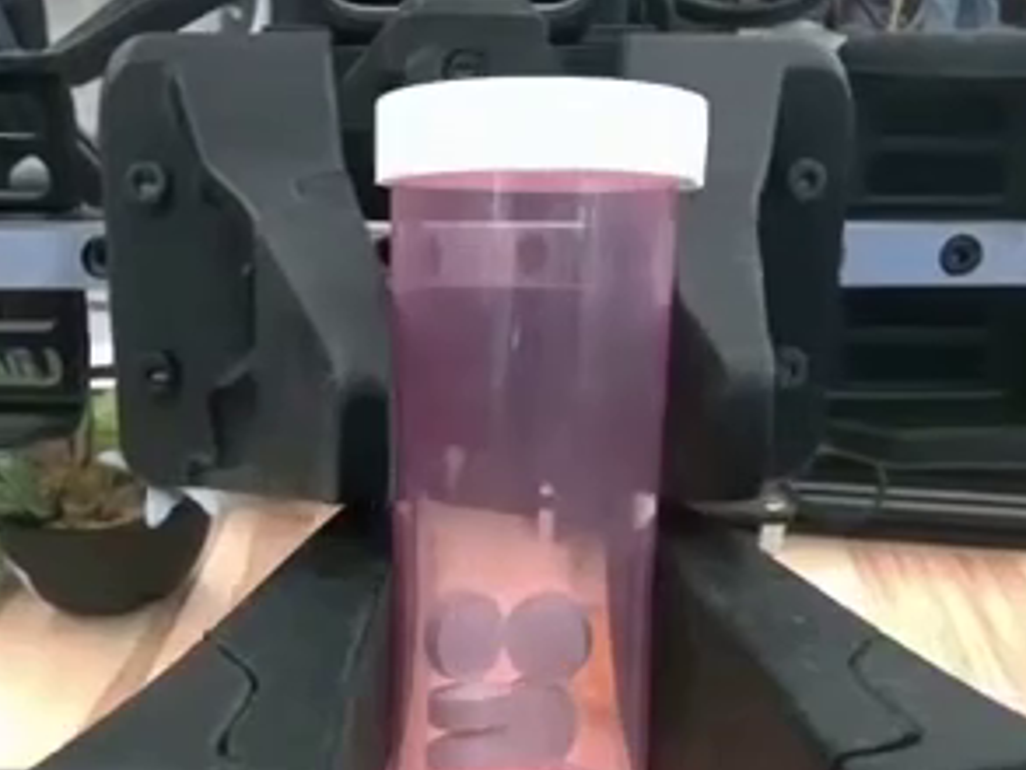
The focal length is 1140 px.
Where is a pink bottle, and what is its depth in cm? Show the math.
Location: (520, 523)
Edge pixels: (397, 530), (656, 530)
Size in pixels = 656 - 397 = 259 px
Real size ~ 2.1 cm
Depth = focal length * real size / size in pixels = 1140 * 2.1 / 259 = 9.2 cm
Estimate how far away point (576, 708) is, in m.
0.090
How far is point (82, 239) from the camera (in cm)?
15.7
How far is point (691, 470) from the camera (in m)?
0.092
